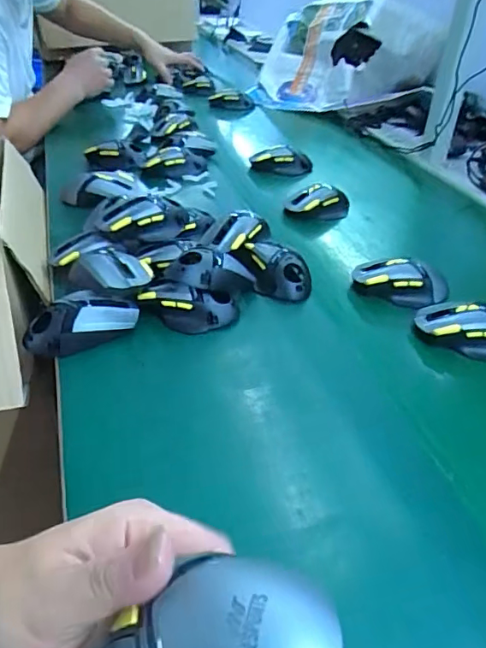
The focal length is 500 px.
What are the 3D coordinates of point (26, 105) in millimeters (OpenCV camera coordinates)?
(-429, -434, 1003)

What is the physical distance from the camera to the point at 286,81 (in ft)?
4.337

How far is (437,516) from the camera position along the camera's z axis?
402mm

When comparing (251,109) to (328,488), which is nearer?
(328,488)

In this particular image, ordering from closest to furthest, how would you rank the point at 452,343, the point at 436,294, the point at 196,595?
the point at 196,595, the point at 452,343, the point at 436,294

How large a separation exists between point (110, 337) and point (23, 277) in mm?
142

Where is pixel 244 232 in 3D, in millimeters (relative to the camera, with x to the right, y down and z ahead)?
(2, -120, 660)

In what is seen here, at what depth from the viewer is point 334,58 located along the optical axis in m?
1.230

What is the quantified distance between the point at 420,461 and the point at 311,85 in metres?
1.107

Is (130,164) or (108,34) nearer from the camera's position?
(130,164)

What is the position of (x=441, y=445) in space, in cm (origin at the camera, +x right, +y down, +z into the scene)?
(18.1, 11.1, 45.9)

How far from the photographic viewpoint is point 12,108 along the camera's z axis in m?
0.998

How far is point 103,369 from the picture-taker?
51.2 centimetres

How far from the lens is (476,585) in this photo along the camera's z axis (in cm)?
36.0

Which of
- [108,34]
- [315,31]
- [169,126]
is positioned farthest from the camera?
[108,34]

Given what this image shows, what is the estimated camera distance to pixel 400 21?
1.216 meters

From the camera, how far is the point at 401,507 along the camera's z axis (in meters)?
0.406

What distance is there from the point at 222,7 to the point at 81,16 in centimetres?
100.3

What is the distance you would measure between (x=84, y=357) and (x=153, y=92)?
35.95 inches

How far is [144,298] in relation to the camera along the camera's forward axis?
557mm

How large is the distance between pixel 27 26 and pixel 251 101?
23.25 inches

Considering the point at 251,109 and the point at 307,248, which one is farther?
the point at 251,109

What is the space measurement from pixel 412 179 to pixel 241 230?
46.6cm
